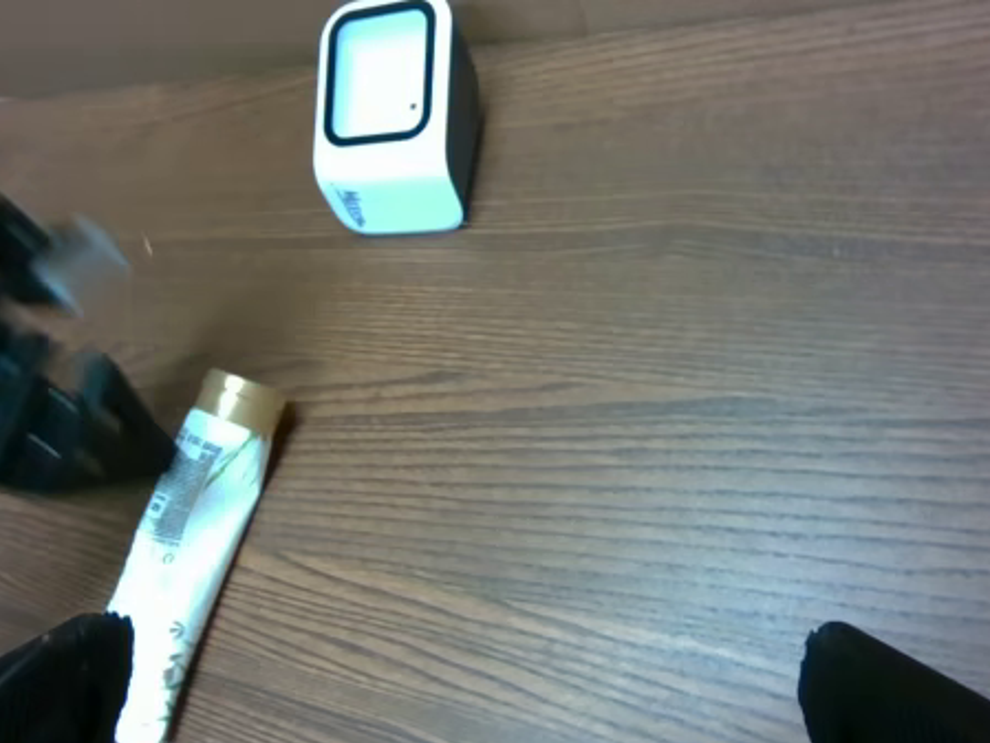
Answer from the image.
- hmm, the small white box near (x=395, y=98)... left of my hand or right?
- left
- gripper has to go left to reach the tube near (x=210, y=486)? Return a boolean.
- true
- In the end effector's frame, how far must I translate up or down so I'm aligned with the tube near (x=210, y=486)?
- down: 0.146 m
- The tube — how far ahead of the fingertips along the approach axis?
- 0.276 m
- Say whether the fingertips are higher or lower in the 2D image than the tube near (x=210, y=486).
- lower
